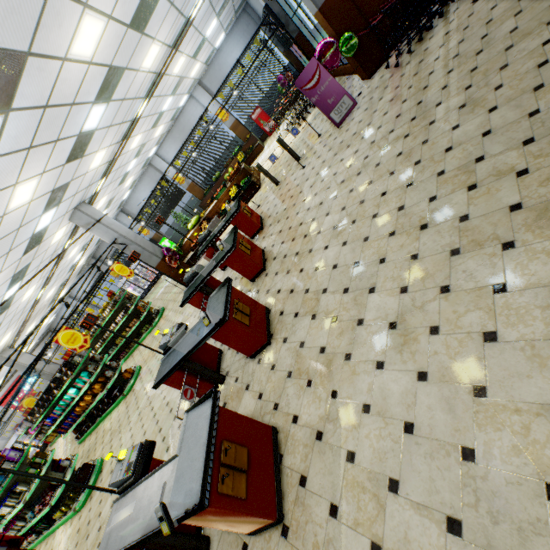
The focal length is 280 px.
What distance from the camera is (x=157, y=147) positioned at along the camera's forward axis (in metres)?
17.6

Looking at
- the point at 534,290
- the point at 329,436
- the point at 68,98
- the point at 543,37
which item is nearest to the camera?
the point at 534,290

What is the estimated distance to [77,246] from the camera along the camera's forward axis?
1462 cm

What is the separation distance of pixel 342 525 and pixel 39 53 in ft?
22.4

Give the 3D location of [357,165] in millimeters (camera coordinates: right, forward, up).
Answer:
(1703, 5648, 2251)

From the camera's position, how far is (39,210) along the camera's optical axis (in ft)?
24.2

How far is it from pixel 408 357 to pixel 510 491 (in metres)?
1.09

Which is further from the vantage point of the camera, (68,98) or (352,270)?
(68,98)

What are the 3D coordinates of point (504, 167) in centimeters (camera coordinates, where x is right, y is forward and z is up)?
(245, 293, 115)

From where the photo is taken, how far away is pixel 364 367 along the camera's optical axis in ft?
9.61

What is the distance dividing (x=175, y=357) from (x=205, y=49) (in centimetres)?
1440

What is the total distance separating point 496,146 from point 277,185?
7.13 m

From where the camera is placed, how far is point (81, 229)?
12914 millimetres

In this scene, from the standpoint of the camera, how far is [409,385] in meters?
2.47

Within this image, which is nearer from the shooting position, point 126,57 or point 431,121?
point 431,121

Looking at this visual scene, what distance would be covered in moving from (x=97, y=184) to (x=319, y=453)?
1209 centimetres

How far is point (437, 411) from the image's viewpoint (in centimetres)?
219

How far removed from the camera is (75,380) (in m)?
10.3

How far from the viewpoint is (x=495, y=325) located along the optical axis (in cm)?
220

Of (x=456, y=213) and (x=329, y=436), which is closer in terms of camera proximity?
(x=329, y=436)

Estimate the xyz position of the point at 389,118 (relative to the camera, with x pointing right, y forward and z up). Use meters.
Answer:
(2.37, 5.69, 3.25)

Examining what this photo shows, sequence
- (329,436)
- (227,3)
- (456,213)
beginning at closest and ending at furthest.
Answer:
(329,436)
(456,213)
(227,3)

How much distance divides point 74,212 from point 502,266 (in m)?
12.4
